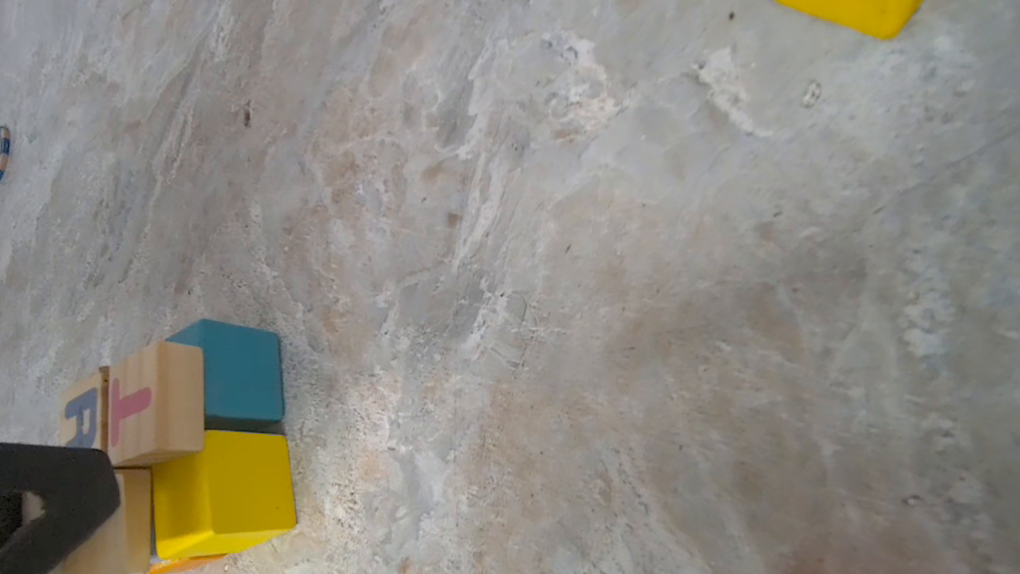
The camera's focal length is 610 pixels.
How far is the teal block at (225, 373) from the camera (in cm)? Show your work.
Actual span ≈ 3.3 cm
Edges: (222, 321), (230, 429)
Span in the image = √((230 - 222)² + (429 - 321)²) = 108 px
Distance = focal length · actual span / span in the image = 610 · 3.3 / 108 = 18.6 cm
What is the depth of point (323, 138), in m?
0.221
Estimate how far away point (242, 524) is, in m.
0.185
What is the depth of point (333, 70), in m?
0.223
